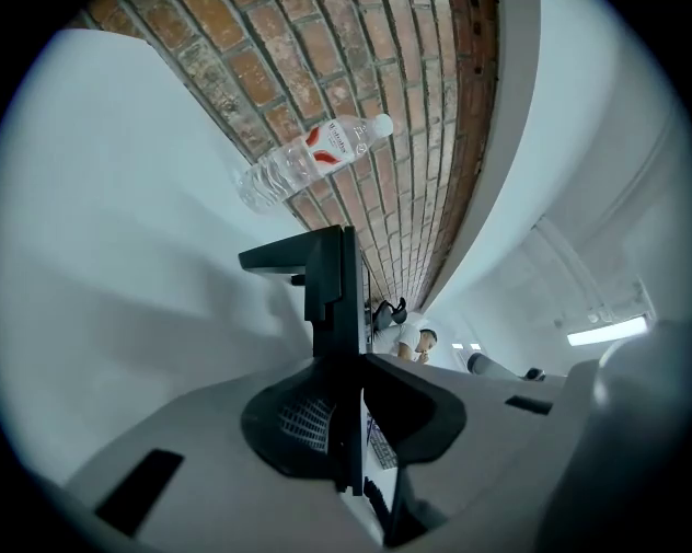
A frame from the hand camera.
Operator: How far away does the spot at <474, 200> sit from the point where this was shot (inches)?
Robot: 23.0 in, roughly.
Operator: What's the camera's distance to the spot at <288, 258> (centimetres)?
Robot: It's roughly 11.8 cm from the lens.
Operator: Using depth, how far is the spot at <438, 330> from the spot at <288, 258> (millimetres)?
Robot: 6162 mm or so.
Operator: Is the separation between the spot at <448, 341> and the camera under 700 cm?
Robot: Yes
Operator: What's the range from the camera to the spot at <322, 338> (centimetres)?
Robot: Maybe 10.4 cm.
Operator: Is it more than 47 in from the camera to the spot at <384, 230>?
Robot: No
